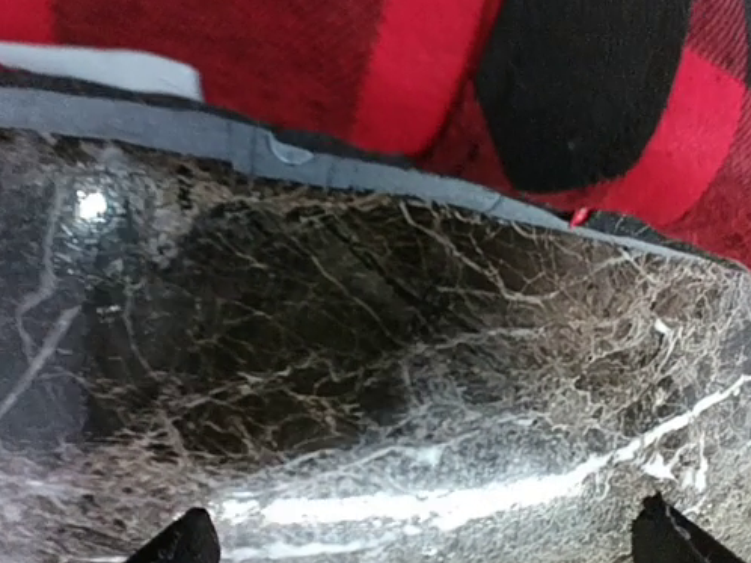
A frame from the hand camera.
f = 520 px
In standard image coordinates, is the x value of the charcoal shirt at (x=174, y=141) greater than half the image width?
No.

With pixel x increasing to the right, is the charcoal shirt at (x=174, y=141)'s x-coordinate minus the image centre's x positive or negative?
Negative.

